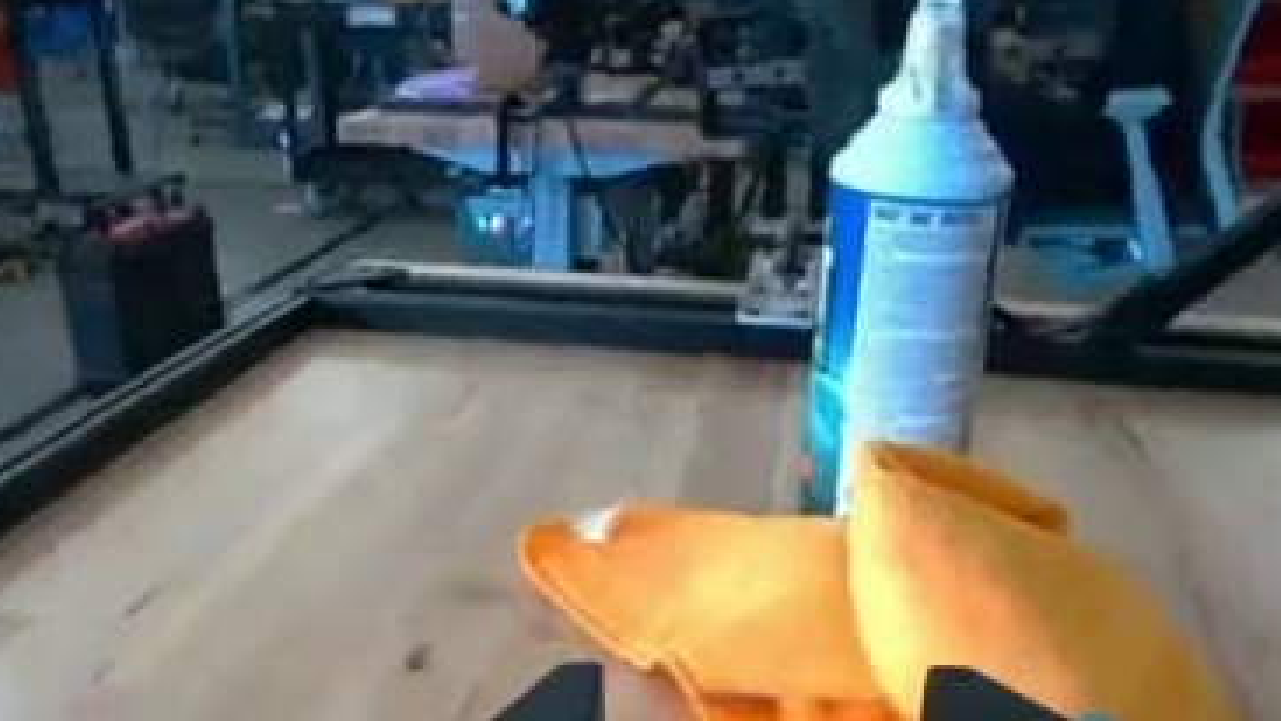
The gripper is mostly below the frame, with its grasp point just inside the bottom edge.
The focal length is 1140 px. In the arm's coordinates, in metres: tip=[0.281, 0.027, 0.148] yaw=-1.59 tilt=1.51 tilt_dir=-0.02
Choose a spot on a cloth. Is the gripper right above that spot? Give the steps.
Cloth: at (894, 670)
Going straight down, the gripper lands: below the picture
Offset right in the picture ≈ 0.063 m
Offset up in the picture ≈ 0.201 m
Picture right, in the arm's axes = (cos(yaw), sin(yaw)) = (cos(-1.59), sin(-1.59)) = (-0.019, -1.000)
Picture up, in the arm's axes = (-sin(yaw), cos(yaw)) = (1.000, -0.019)
Move = offset right × picture right + offset up × picture up = 0.063 × (-0.019, -1.000) + 0.201 × (1.000, -0.019) = (0.200, -0.067) m
Goal = tip + move = (0.281, 0.027) + (0.200, -0.067) = (0.481, -0.040) m
Distance to move = √(0.200² + (-0.067)²) = 0.211 m
Lined up (within 0.02 m)? 0.211 ≥ 0.02, so no
